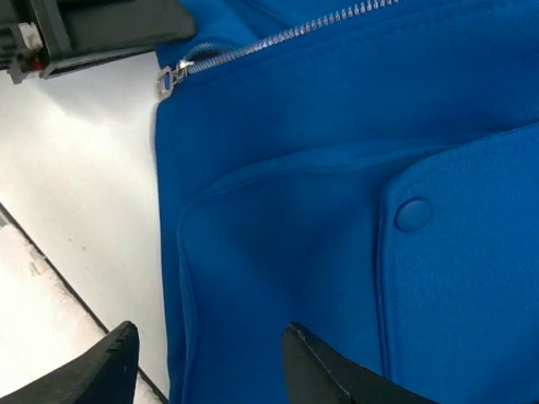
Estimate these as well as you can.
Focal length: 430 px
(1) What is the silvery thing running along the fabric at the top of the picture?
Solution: It is a metal zipper with its pull at the left end.
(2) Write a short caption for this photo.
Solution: Blue fabric with a metal zipper lies on a pale surface, close to dark gripper fingers.
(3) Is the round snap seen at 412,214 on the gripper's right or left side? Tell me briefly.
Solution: From what I can see, right.
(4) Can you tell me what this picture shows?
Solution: It shows a close view of a blue fabric item with a zipper, a folded-looking seam and a round fastener, lying on a whitish surface with black gripper parts at the edges.
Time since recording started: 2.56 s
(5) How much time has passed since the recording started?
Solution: 2.56 s have passed since the recording started.
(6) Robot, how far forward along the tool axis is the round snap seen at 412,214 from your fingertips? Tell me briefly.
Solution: Approx. 5.1 centimetres.
